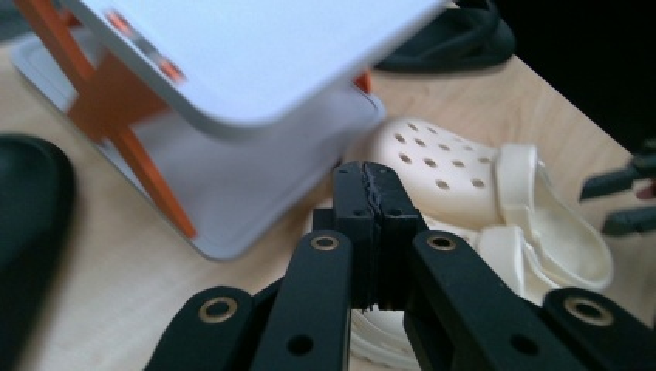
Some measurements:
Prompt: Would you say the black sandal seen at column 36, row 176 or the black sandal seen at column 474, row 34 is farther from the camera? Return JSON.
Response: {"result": "black sandal seen at column 474, row 34"}

